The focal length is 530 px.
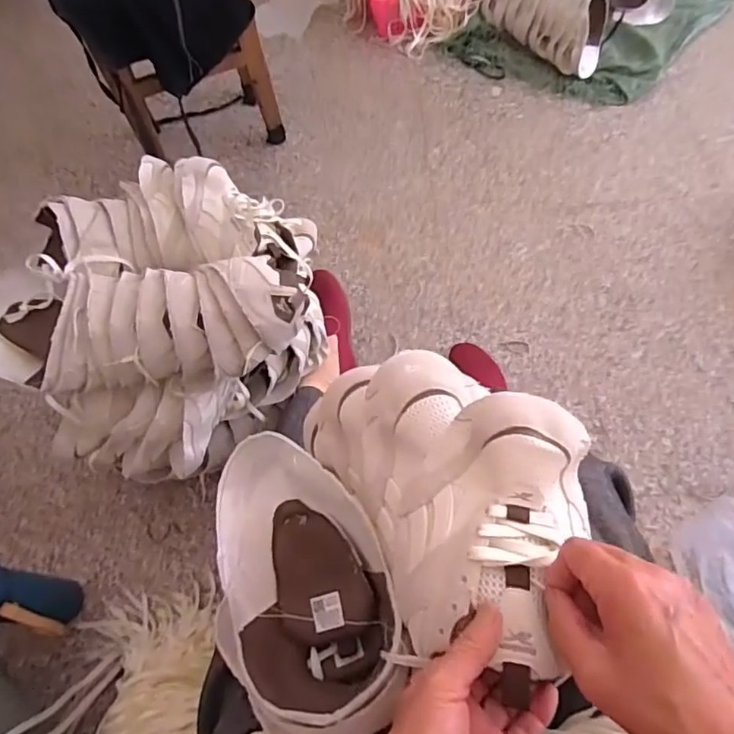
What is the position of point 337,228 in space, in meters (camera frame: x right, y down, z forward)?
(-0.063, -0.299, 1.125)

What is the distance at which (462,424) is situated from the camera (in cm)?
39.3

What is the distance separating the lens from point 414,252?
3.561 ft

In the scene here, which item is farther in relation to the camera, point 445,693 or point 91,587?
point 91,587

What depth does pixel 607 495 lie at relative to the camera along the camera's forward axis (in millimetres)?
442

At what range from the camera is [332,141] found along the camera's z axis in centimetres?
123.7

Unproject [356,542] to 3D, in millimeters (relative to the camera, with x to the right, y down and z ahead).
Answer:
(-8, 138, 431)

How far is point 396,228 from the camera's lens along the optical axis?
111.4 centimetres

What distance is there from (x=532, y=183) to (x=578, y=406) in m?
0.528

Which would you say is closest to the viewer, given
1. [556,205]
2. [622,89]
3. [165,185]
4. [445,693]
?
[445,693]

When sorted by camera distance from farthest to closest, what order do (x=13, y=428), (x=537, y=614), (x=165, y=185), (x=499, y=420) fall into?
(x=13, y=428), (x=165, y=185), (x=499, y=420), (x=537, y=614)

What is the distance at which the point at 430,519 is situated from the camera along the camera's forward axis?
381 mm

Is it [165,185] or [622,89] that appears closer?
[165,185]

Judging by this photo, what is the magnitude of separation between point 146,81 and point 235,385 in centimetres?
66.6

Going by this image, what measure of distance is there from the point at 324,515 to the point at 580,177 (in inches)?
40.20

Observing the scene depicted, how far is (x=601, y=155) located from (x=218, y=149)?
2.877 feet

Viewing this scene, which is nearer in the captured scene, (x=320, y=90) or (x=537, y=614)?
(x=537, y=614)

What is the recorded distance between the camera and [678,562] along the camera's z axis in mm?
805

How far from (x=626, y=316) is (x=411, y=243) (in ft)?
1.435

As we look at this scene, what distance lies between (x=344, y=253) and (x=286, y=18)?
0.778 metres

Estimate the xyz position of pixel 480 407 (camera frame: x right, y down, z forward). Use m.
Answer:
(0.083, 0.029, 0.391)

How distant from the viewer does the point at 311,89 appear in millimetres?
1320

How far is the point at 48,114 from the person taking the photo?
127.0 centimetres
